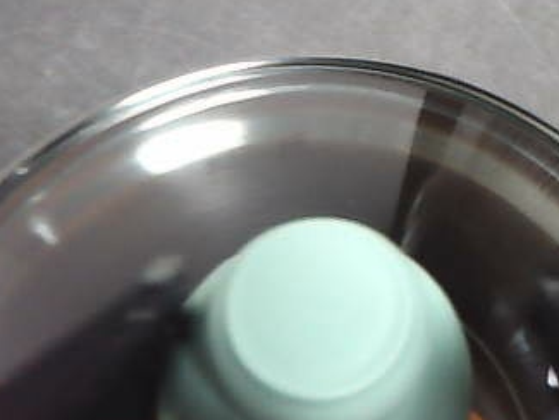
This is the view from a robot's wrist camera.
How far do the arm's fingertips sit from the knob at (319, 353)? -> Roughly 2.3 cm.
